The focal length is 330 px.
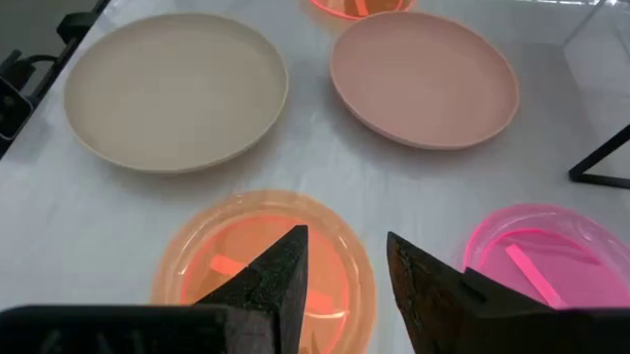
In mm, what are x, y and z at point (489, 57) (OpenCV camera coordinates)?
(190, -130, 363)

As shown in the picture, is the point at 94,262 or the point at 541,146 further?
the point at 541,146

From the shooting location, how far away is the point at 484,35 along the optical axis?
1.364 ft

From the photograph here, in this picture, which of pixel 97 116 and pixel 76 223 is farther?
pixel 97 116

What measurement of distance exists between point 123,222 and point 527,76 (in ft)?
1.447

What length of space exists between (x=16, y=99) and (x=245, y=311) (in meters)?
0.362

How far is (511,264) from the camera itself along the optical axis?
0.862 ft

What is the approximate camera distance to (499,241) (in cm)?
27.2

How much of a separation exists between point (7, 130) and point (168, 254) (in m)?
0.189

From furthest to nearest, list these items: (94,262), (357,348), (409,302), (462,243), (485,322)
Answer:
1. (462,243)
2. (94,262)
3. (357,348)
4. (409,302)
5. (485,322)

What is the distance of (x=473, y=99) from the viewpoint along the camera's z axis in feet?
1.139

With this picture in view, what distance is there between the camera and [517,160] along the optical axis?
0.320 meters

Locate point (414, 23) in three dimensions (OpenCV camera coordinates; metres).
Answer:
(0.114, -0.177, 0.384)

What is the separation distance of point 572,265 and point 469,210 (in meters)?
0.088

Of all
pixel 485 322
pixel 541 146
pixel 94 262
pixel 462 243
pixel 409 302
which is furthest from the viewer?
pixel 541 146

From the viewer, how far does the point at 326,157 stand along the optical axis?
30.5 centimetres

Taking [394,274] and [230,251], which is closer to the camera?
[394,274]

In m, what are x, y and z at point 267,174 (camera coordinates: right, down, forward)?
(-0.041, -0.002, 0.291)

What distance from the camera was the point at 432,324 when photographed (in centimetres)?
7.3

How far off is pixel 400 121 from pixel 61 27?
39.1cm

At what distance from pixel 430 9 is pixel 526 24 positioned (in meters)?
0.127

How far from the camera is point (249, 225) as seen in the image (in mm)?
263

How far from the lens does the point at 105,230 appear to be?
0.833ft
